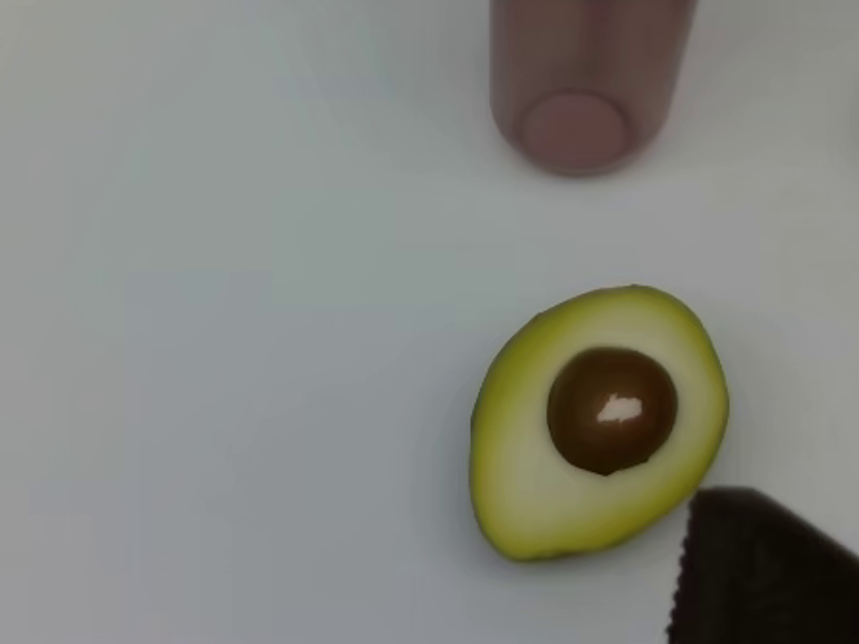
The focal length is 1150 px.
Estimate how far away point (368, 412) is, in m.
0.346
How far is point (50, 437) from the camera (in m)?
0.353
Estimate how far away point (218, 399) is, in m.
0.354
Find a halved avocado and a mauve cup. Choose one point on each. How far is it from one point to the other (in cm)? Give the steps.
Halved avocado: at (597, 422), depth ≈ 29.0 cm
Mauve cup: at (597, 12), depth ≈ 31.7 cm
Offset in the image plane ≈ 10.7 cm
Depth offset = 31.7 - 29.0 = 2.7 cm
Total distance = √(offset in the image plane² + depth offset²) = √(10.7² + 2.7²) = 11.0 cm
